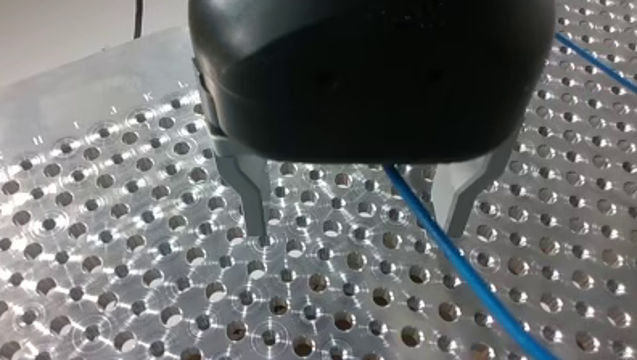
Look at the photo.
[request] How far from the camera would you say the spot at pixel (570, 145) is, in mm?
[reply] 259
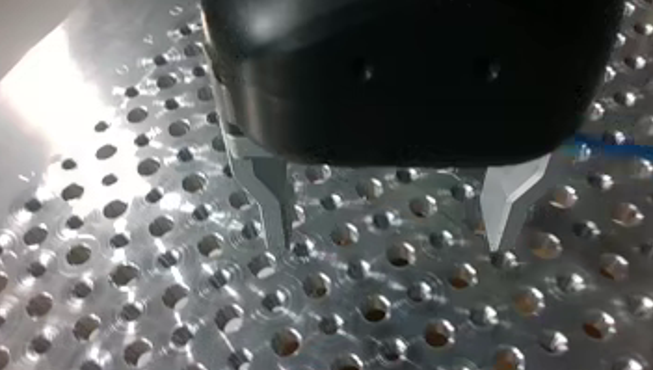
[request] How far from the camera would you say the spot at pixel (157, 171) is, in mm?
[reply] 212
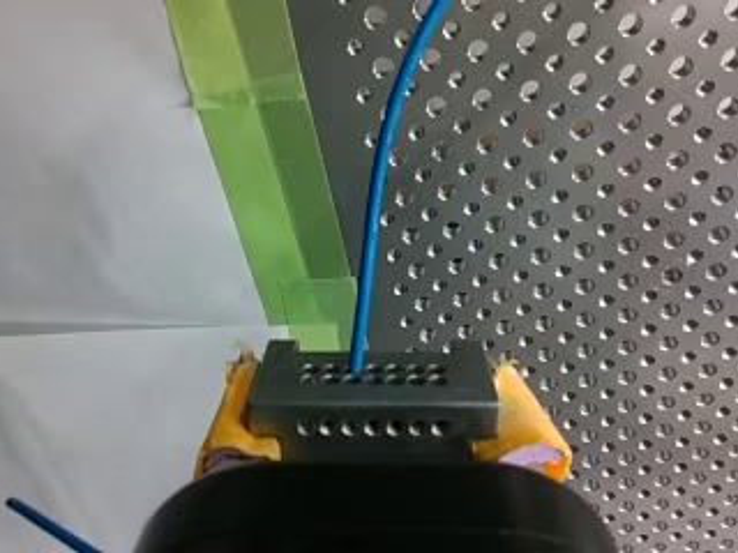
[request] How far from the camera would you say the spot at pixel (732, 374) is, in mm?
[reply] 365
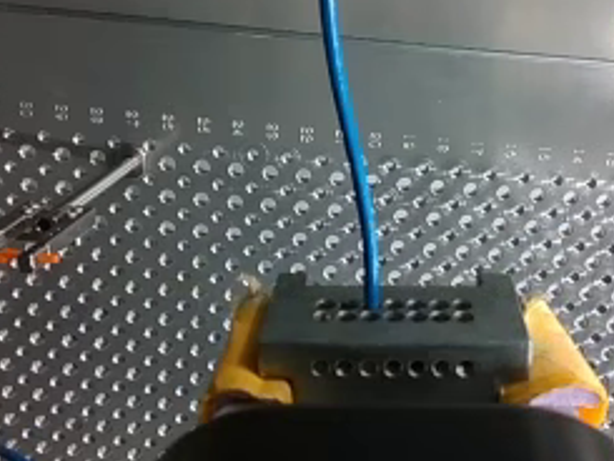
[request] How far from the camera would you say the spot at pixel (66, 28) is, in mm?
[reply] 434
